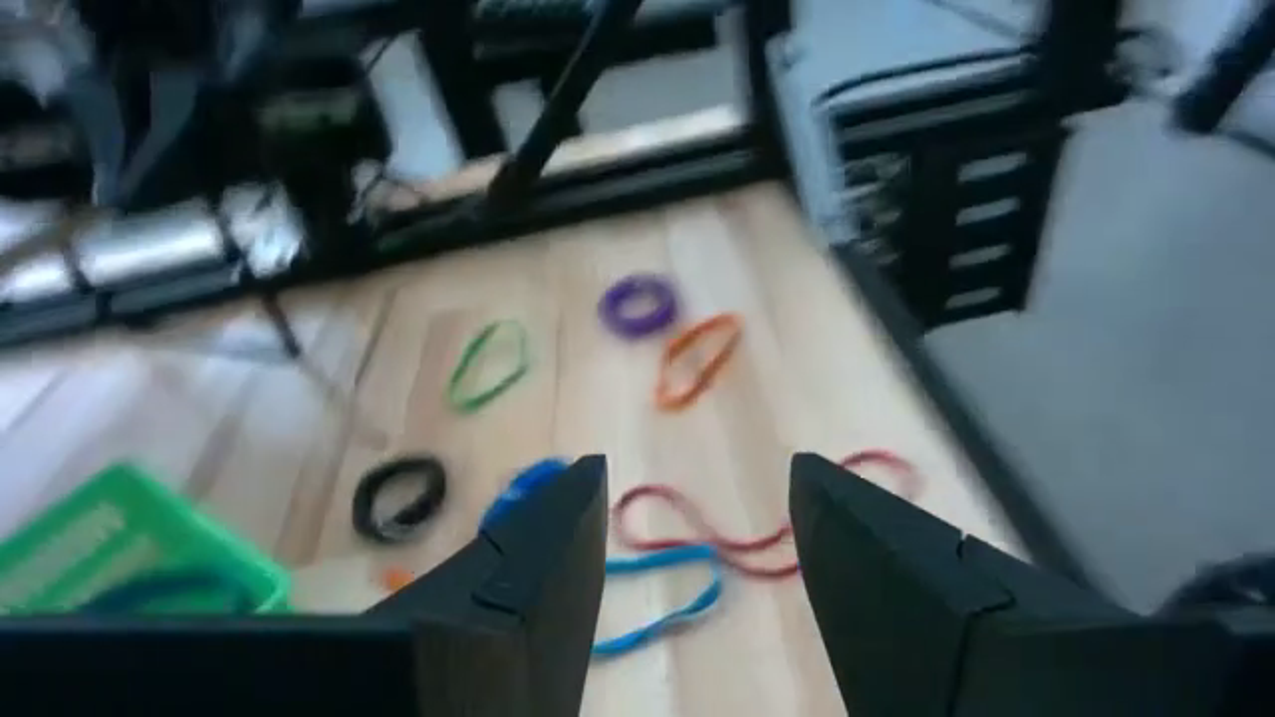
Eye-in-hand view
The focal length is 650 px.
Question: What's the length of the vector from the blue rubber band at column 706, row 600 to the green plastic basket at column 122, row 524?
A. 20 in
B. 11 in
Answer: B.

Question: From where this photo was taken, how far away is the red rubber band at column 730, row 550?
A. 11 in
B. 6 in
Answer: A.

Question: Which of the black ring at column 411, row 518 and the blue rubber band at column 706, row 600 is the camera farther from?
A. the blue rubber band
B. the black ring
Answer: B.

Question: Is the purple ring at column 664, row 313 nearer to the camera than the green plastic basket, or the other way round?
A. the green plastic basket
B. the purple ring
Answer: A.

